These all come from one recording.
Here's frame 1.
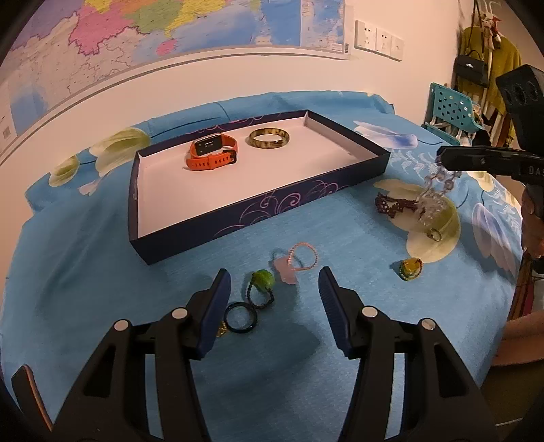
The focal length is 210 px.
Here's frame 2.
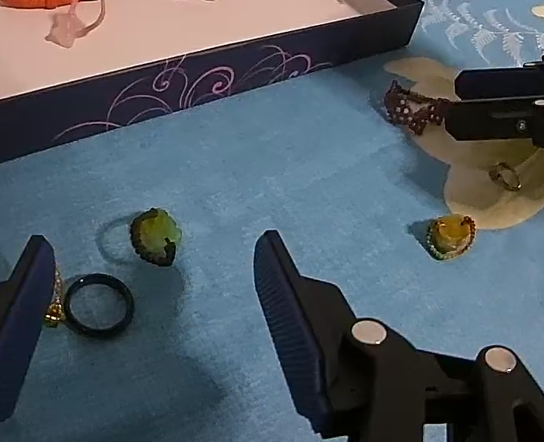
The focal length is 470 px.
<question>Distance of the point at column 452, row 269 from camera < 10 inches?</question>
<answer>Yes.</answer>
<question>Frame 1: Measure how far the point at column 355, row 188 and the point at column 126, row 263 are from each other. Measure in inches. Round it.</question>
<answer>10</answer>
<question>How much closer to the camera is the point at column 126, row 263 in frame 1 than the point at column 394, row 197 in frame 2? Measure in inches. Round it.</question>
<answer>2</answer>
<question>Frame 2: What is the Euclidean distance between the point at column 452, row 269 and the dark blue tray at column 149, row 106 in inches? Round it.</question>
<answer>6</answer>
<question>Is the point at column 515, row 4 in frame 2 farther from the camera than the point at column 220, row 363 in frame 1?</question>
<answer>Yes.</answer>
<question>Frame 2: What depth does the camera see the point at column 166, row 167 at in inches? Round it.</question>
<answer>7</answer>
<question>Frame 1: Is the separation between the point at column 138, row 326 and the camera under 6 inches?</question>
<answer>Yes.</answer>
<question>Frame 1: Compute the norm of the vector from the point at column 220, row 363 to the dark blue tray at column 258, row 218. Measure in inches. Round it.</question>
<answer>5</answer>
